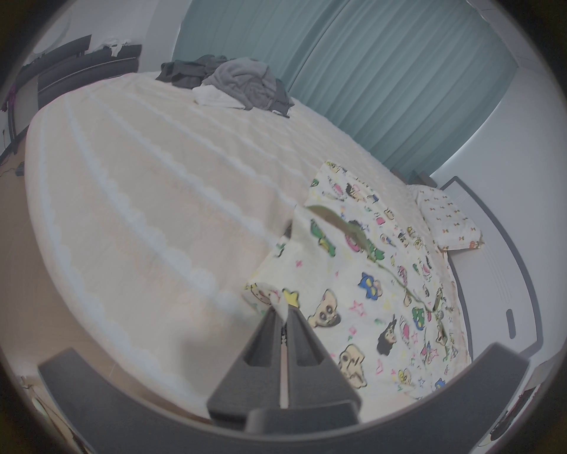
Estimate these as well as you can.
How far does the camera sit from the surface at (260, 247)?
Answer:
15.5 cm
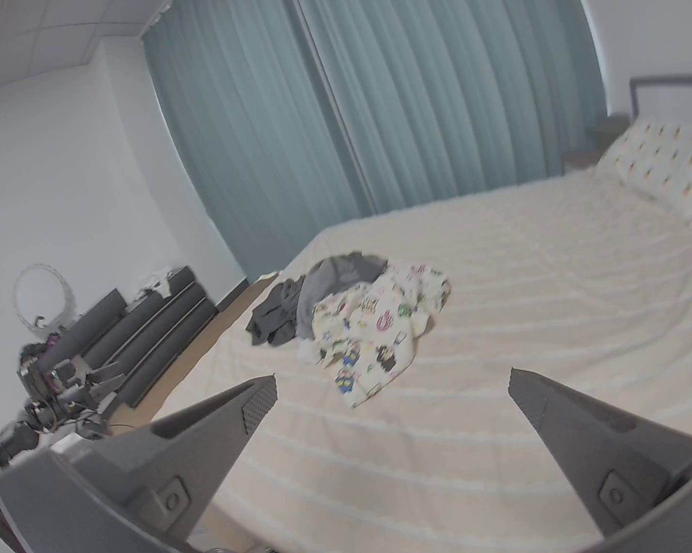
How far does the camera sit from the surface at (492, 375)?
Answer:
38.2 cm
